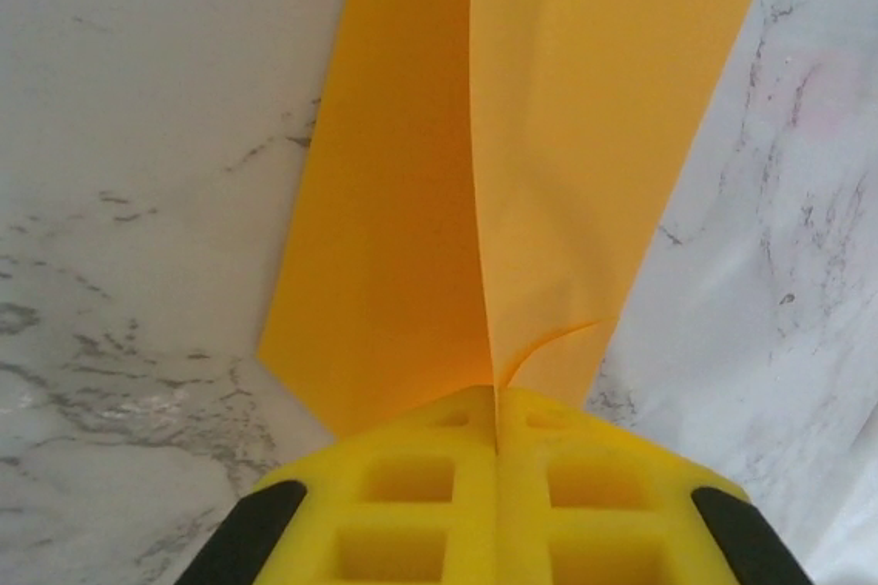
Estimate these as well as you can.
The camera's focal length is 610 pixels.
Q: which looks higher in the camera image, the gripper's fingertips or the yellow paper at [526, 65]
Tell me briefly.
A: The yellow paper at [526, 65] is higher in the camera image.
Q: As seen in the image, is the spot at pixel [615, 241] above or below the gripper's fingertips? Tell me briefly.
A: In the image, the spot at pixel [615, 241] is above the gripper's fingertips.
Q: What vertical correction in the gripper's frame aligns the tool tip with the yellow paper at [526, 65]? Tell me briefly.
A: Go 4.8 cm up.
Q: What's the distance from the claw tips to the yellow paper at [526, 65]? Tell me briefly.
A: 5.7 cm in a straight line.
